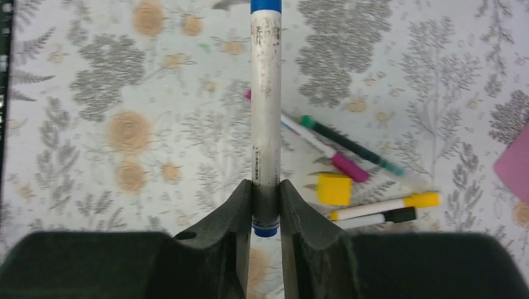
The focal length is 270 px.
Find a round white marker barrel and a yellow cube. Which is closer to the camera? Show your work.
Round white marker barrel: pixel (261, 93), depth ≈ 12.9 cm
Yellow cube: pixel (335, 184), depth ≈ 24.2 cm
Depths: 12.9 < 24.2
Closer to the camera: round white marker barrel
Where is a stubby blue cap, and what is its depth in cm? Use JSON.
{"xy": [261, 233], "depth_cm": 14.0}
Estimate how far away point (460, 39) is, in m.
0.264
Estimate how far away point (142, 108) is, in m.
0.252
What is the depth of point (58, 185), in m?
0.253
